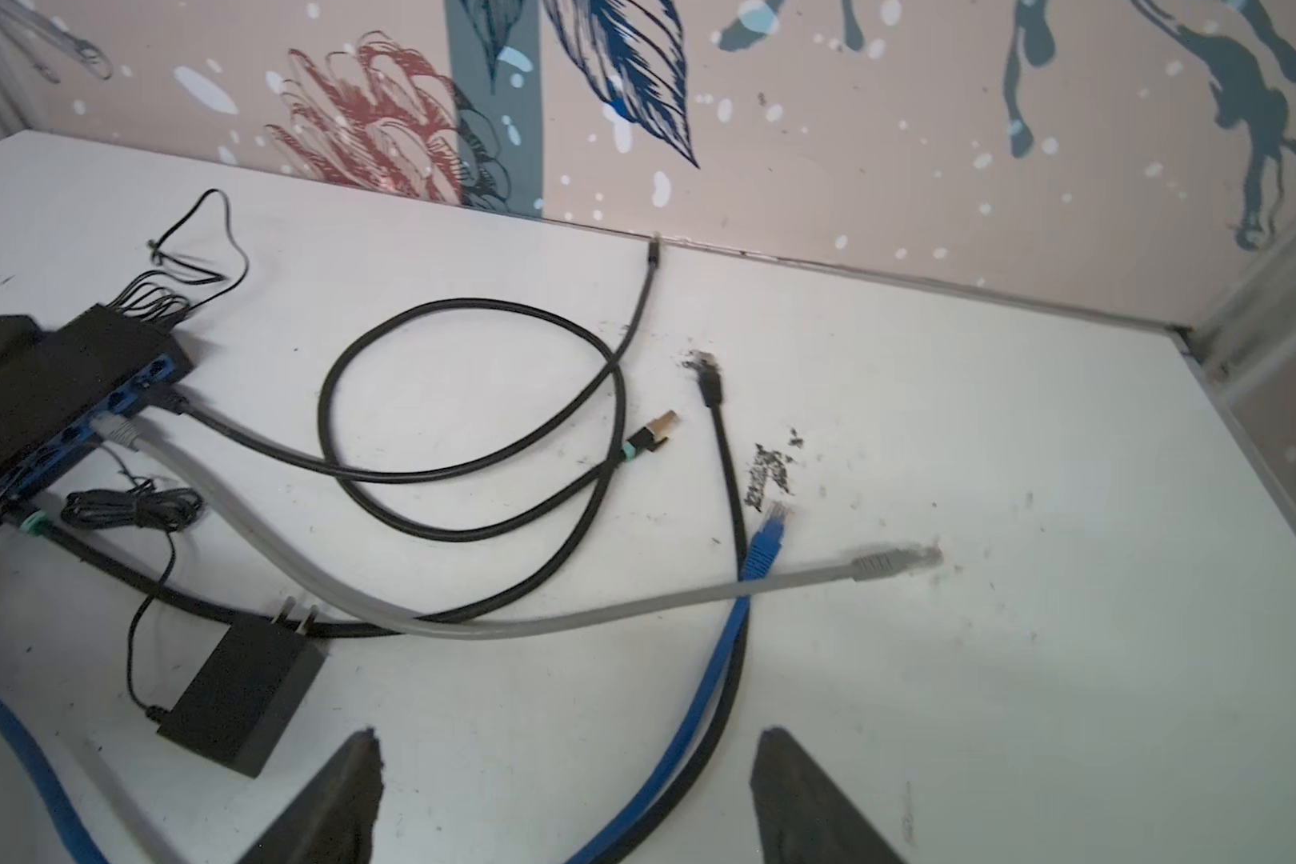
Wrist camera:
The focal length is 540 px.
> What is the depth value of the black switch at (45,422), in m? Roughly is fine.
0.30
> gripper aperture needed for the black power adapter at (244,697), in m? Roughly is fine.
0.04
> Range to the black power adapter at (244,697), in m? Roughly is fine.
0.21
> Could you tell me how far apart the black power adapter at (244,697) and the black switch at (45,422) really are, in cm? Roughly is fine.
21
